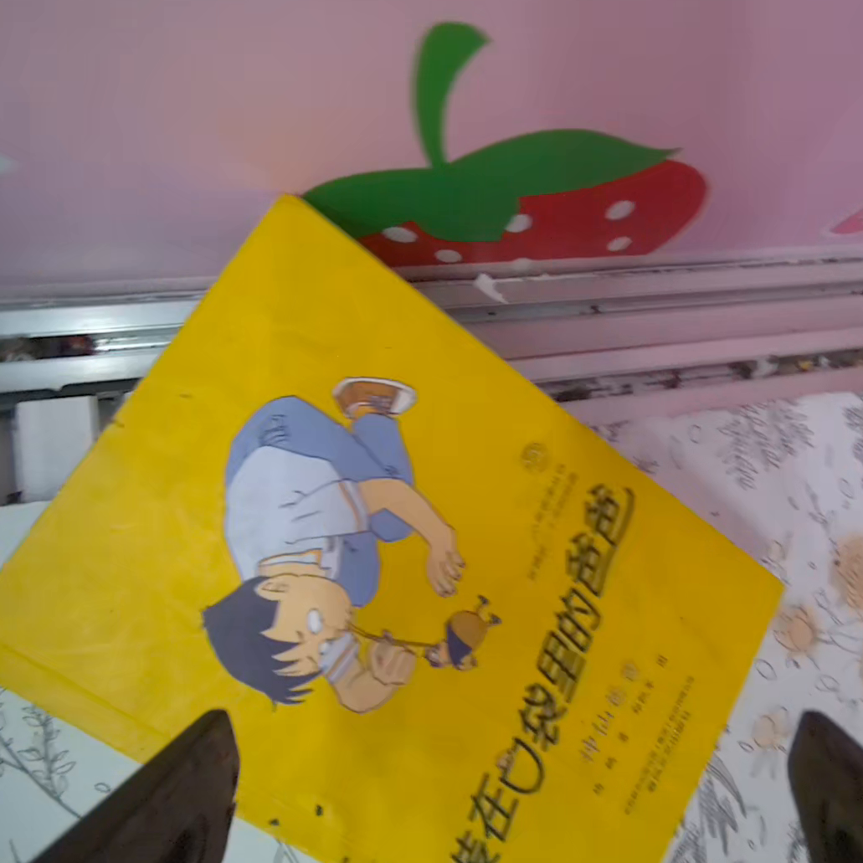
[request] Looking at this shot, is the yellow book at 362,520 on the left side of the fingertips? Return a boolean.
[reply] true
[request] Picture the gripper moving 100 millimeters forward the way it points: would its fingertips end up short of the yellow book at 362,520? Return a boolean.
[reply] false
